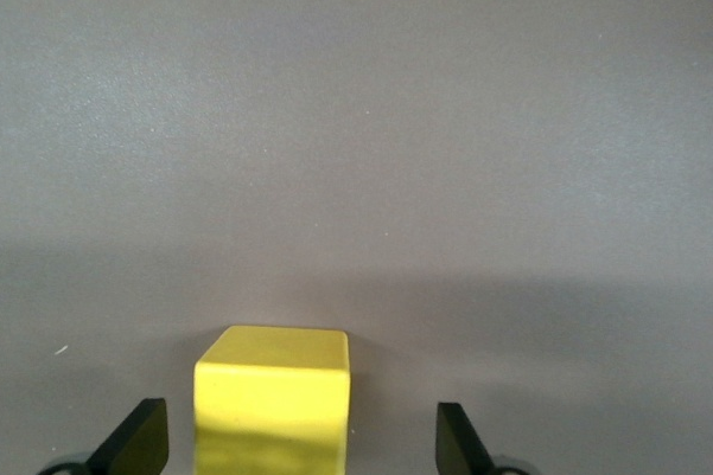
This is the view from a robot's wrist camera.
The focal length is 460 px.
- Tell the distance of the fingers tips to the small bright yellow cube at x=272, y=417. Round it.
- Roughly 2 centimeters.
